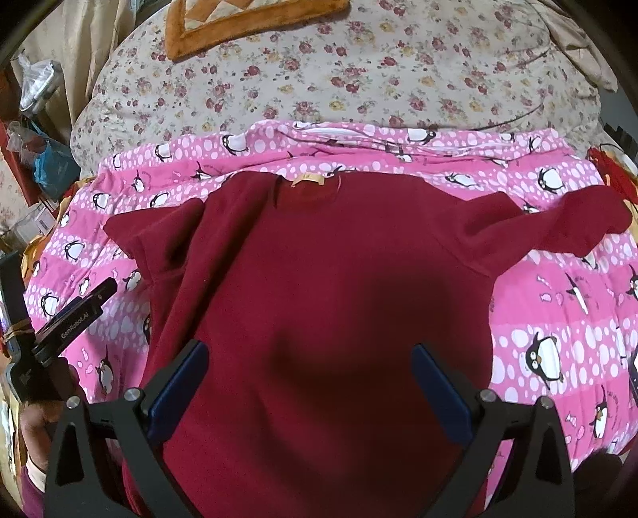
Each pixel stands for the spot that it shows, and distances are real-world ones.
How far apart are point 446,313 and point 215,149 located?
0.44 metres

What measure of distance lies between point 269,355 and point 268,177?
0.802 feet

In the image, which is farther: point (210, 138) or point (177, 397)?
point (210, 138)

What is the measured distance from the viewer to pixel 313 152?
1.230ft

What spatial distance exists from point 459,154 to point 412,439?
1.307 feet

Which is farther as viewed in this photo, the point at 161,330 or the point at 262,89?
the point at 262,89

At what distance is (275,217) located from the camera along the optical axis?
0.947ft

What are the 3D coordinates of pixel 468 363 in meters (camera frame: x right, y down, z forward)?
(0.115, 0.066, 0.139)

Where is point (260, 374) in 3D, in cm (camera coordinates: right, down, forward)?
(-3.6, 7.7, 17.0)

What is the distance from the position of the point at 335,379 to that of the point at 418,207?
194mm

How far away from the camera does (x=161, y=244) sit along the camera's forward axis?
234mm

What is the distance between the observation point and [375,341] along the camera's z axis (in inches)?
6.69

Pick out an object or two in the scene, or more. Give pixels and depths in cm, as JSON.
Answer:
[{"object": "red sweater", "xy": [319, 279], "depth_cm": 20.9}]

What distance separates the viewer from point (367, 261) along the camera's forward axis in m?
0.21

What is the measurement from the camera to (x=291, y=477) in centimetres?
12.0

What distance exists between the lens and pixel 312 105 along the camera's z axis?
34.2cm

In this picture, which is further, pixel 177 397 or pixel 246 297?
pixel 246 297

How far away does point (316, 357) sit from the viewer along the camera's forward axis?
0.565 ft
